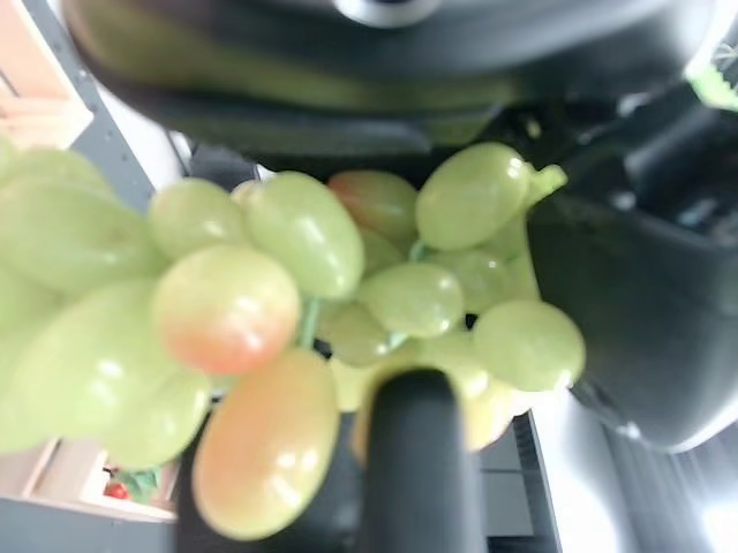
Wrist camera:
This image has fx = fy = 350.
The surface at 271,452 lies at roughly 2.4 inches from the camera.
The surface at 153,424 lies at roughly 2.5 inches from the camera.
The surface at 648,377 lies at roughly 2.6 inches from the camera.
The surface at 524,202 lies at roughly 2.7 inches from the camera.
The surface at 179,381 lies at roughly 2.6 inches from the camera.
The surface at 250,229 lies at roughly 2.6 inches from the camera.
